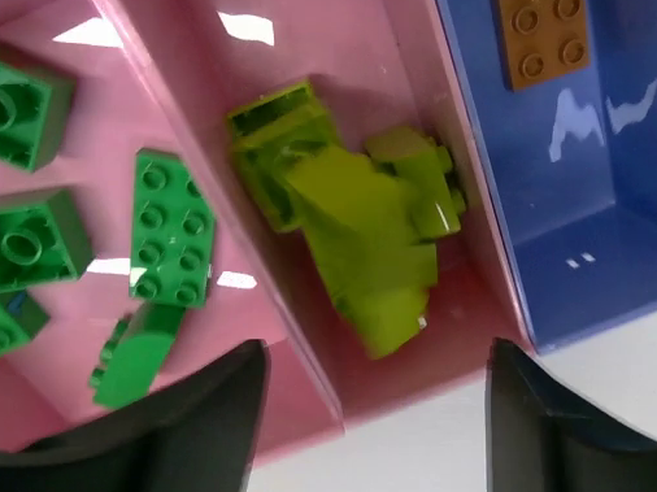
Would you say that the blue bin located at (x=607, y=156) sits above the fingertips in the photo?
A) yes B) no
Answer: A) yes
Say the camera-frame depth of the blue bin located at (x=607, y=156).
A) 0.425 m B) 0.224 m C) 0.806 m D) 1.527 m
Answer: B) 0.224 m
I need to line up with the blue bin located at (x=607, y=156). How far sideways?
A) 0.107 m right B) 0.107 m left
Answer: A) 0.107 m right
